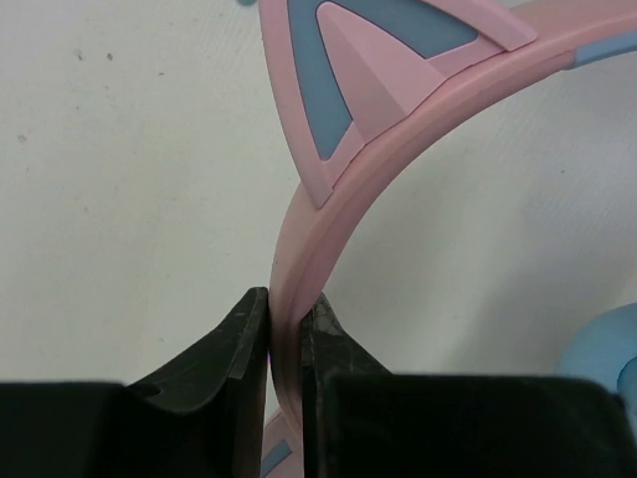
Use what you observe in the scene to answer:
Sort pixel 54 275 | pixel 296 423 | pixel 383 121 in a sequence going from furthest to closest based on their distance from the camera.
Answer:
1. pixel 54 275
2. pixel 296 423
3. pixel 383 121

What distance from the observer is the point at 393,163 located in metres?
0.104

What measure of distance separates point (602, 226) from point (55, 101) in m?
0.446

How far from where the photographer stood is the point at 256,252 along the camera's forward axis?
15.58 inches

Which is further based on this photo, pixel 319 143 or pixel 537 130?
pixel 537 130

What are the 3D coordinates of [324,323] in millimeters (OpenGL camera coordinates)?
(1, -19, -112)

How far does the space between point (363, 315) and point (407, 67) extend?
1.026 ft

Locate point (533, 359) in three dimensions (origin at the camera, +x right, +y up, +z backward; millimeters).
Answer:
(167, -94, -381)

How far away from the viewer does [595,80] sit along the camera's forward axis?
35.1 centimetres

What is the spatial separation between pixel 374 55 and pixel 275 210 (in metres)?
0.297

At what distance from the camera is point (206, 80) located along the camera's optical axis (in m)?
0.381

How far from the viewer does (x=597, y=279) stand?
1.208ft

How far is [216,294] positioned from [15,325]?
0.199 meters

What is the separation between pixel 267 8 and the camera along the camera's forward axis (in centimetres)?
9.4

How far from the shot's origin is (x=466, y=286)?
382 millimetres

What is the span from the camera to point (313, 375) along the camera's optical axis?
3.21 inches

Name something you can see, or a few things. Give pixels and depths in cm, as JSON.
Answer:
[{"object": "cat-ear point", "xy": [363, 66], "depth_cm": 9.7}, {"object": "pink headband", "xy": [400, 153], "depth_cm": 10.2}]

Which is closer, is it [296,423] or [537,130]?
[296,423]
